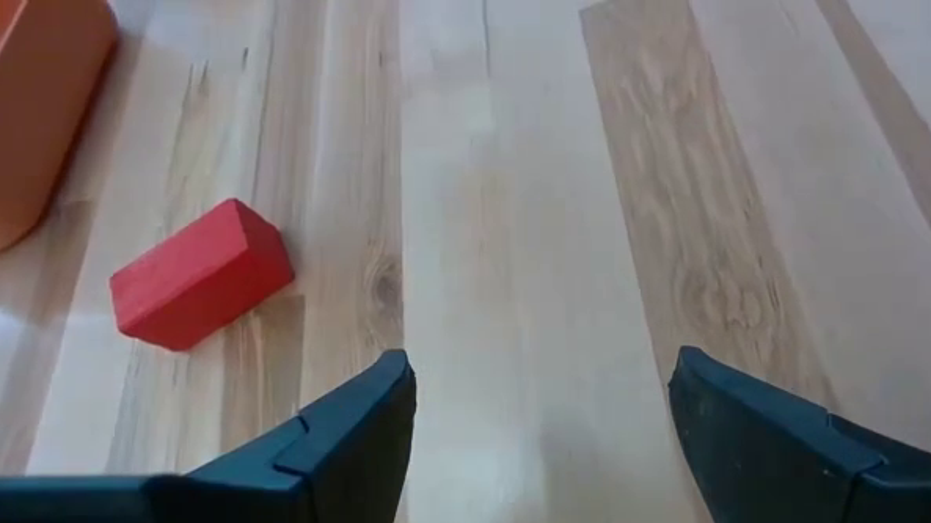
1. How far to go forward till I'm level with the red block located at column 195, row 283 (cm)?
About 8.5 cm.
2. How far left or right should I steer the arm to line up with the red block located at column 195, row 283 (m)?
Close to 0.125 m left.
